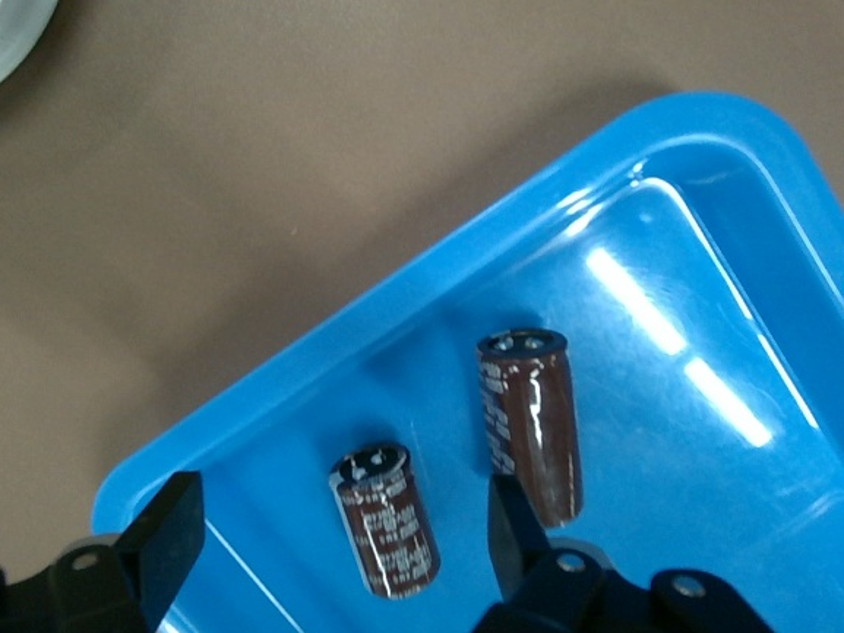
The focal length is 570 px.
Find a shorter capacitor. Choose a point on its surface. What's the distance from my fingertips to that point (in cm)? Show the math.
Where the fingertips would meet: pixel (345, 511), depth ≈ 16.4 cm
Shorter capacitor: pixel (386, 522), depth ≈ 19.0 cm
Forward = object depth − fingertip depth = 19.0 − 16.4 = 2.6 cm
Right of the fingertips ≈ 1.2 cm
Down from the fingertips ≈ 1.4 cm
Distance = √(forward² + right² + down²) = √(2.6² + 1.2² + 1.4²) = 3.2 cm
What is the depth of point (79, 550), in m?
0.110
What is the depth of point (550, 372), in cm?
17.4
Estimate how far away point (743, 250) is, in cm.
18.2
